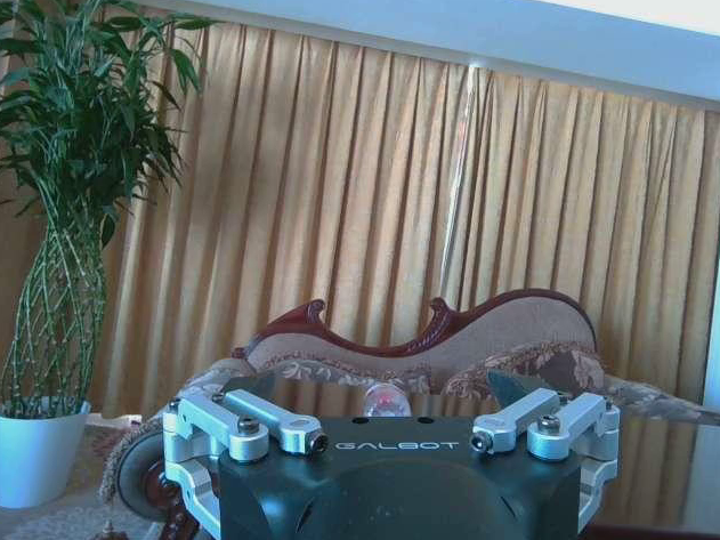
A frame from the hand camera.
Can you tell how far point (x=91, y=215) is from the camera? That's 5.9 feet.
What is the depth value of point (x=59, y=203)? About 5.7 feet.
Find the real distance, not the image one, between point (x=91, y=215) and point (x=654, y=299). I get 10.3 feet.
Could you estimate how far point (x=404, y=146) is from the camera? About 8.6 feet.
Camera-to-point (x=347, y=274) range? Approximately 8.4 feet.
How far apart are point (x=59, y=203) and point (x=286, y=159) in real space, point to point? Somewhere around 3.9 feet.
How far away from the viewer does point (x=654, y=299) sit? 9.2 feet, roughly.
